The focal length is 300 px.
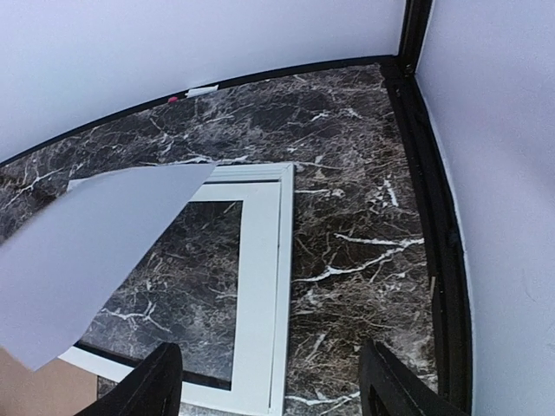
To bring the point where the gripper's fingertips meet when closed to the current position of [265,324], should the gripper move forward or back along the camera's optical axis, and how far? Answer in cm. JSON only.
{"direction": "forward", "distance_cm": 26.0}

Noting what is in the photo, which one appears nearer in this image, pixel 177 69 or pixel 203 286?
pixel 203 286

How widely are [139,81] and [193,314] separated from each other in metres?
0.41

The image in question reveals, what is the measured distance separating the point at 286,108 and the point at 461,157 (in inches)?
10.62

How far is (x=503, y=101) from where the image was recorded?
227mm

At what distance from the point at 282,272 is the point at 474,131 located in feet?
1.00

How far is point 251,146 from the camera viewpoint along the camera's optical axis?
436 millimetres

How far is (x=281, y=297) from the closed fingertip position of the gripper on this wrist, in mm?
272

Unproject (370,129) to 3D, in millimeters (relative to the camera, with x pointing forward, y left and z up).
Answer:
(402, -146, 114)

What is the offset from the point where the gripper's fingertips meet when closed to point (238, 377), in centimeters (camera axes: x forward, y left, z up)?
(24.7, 4.0, -16.6)

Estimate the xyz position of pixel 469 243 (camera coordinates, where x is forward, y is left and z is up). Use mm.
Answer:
(345, -276, -48)

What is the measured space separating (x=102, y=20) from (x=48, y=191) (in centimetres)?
38.6

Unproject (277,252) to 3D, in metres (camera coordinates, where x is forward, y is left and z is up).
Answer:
(0.379, -0.010, -0.056)

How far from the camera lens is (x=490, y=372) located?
26.4 centimetres

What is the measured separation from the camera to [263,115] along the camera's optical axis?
447 mm

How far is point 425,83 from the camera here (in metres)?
0.42

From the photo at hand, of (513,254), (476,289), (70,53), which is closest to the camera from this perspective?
(513,254)

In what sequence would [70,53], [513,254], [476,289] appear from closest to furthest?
[513,254] → [476,289] → [70,53]

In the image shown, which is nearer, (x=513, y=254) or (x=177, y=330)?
(x=513, y=254)

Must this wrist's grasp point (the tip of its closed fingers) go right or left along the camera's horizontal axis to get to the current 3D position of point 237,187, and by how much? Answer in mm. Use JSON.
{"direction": "left", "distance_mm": 46}

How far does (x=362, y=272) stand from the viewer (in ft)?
1.15

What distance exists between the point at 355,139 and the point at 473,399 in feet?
1.36

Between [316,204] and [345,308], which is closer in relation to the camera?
[345,308]

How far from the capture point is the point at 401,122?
40.7 centimetres

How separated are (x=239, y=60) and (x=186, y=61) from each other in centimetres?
9.1

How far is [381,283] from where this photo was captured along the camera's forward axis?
1.123ft

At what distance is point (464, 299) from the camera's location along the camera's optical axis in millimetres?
331
